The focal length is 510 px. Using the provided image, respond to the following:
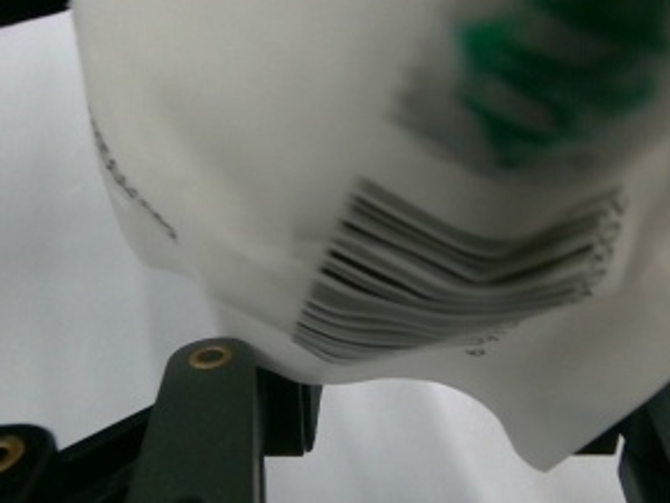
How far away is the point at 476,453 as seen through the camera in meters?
0.14

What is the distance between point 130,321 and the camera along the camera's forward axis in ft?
0.60

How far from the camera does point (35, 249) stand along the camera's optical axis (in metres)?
0.21

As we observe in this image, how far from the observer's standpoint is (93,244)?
20.7 cm

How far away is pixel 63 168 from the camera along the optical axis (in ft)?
0.78

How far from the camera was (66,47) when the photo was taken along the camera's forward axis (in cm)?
30.8

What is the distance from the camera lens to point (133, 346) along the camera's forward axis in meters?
0.18

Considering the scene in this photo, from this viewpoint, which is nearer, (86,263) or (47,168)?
(86,263)

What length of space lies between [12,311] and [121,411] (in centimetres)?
6.5

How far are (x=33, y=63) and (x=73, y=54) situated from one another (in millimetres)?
22

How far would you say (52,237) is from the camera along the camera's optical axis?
0.699ft

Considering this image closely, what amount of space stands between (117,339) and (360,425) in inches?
3.52

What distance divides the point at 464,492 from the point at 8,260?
189 mm

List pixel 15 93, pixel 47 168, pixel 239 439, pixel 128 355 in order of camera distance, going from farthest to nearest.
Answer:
pixel 15 93, pixel 47 168, pixel 128 355, pixel 239 439

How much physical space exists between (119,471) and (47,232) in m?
0.17

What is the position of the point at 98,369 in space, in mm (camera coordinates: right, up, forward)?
(-77, -39, 172)

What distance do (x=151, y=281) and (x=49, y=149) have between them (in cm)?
10.7

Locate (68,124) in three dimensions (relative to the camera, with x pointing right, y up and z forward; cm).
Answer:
(-13.1, 6.3, 26.0)

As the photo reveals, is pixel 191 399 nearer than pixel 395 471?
Yes

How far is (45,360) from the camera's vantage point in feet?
0.58

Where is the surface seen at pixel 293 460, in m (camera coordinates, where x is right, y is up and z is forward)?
(-0.011, -0.059, 0.145)

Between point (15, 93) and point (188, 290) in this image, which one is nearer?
point (188, 290)

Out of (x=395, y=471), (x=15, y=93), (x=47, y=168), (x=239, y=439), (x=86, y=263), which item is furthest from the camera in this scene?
(x=15, y=93)
